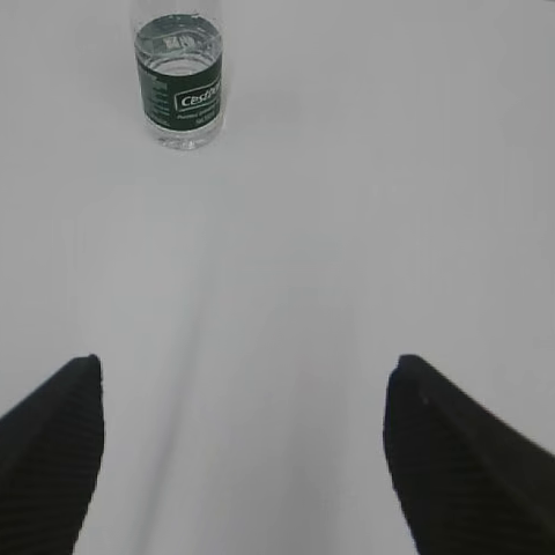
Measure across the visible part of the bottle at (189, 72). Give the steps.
Real span ≈ 6.0 cm
Edges: (138, 75), (223, 71)
Span in the image = √((223 - 138)² + (75 - 71)²) = 85 px
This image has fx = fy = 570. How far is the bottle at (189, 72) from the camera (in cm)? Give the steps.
Depth = focal length × real span / span in the image = 570 × 6.0 / 85 = 40.2 cm
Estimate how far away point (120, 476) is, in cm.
32.6
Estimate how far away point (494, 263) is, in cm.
41.3
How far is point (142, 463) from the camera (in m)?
0.331
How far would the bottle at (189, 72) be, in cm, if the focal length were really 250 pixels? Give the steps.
Depth = focal length × real span / span in the image = 250 × 6.0 / 85 = 17.6 cm
